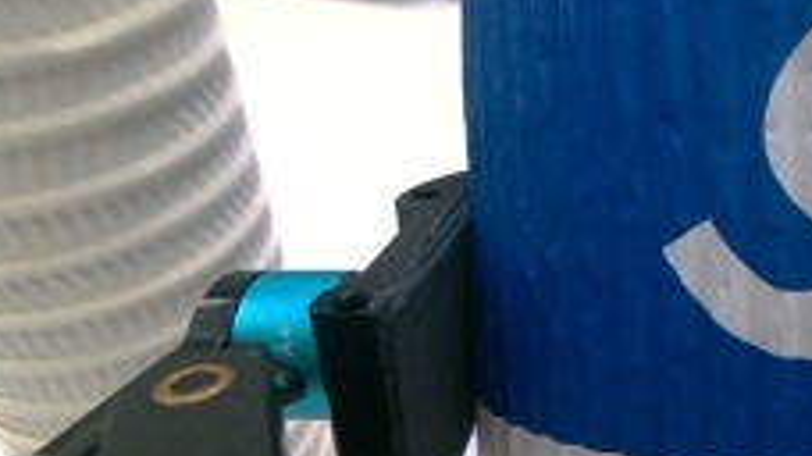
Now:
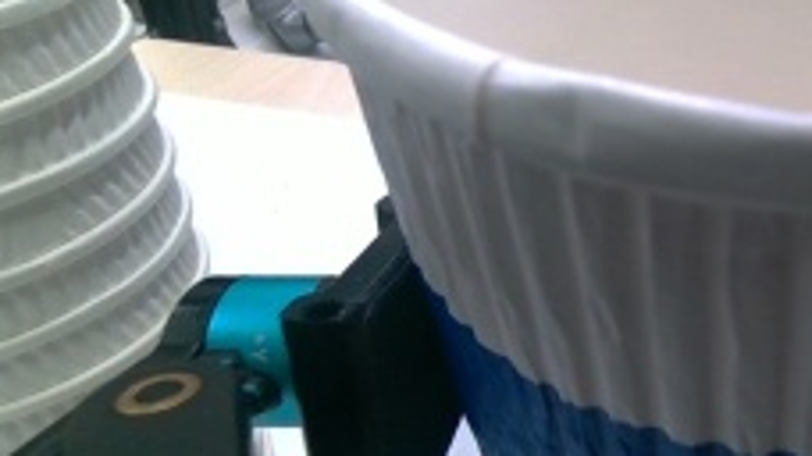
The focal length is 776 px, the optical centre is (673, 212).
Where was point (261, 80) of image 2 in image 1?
[259, 16]
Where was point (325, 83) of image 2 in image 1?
[323, 20]
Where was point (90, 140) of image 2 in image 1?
[166, 63]
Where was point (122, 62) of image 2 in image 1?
out of view
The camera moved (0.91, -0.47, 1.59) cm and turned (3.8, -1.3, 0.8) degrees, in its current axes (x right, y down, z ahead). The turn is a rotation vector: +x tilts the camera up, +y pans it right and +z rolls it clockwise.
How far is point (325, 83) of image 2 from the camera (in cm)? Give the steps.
Match in image 1: (323, 20)
Lens distortion: small
Without the rotation = (323, 20) rotated by (-3.8, 1.3, -0.8) degrees = (346, 80)
Parallax in x = 346 - 325 = 21 px
Pixels from centre = 346 - 673 = -327 px
Depth = (focal length * move right - pixels from centre * move ahead) / parallax = (776 * 0.91 - (-327) * 1.59) / 21 = (706.16 - (-519.93)) / 21 = 1226.09 / 21 = 58.4 cm
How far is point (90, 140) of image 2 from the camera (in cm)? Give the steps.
Match in image 1: (166, 63)
Lens distortion: small
Without the rotation = (166, 63) rotated by (-3.8, 1.3, -0.8) degrees = (194, 124)
Parallax in x = 194 - 90 = 104 px
Pixels from centre = 194 - 673 = -479 px
Depth = (focal length * move right - pixels from centre * move ahead) / parallax = (776 * 0.91 - (-479) * 1.59) / 104 = (706.16 - (-761.61)) / 104 = 1467.77 / 104 = 14.1 cm
